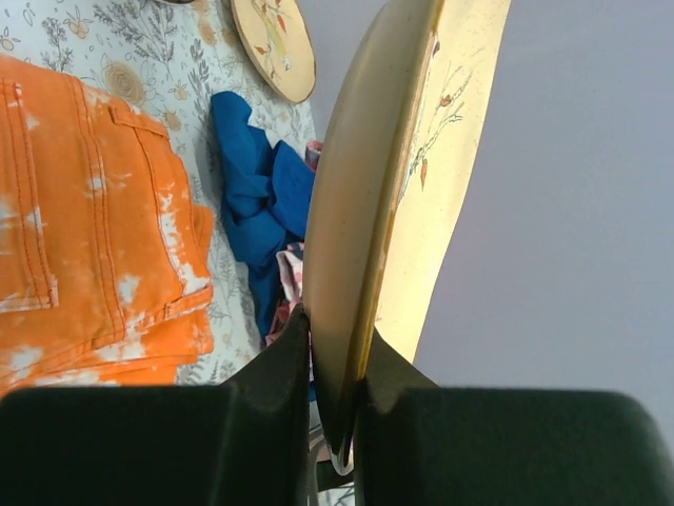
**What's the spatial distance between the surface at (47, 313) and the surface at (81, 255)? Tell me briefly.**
Best guess: 1.7 inches.

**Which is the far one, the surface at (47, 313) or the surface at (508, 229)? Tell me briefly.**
That would be the surface at (508, 229).

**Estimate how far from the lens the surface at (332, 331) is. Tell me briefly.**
The surface at (332, 331) sits about 3.6 inches away.

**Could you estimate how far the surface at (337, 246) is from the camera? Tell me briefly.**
Somewhere near 3.4 inches.

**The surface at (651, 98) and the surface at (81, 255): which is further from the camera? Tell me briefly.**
My answer is the surface at (651, 98).

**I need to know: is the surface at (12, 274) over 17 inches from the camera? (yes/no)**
no

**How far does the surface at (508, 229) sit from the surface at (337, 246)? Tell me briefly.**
Approximately 23.6 inches.

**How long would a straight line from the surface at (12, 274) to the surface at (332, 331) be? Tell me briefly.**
It's about 9.9 inches.

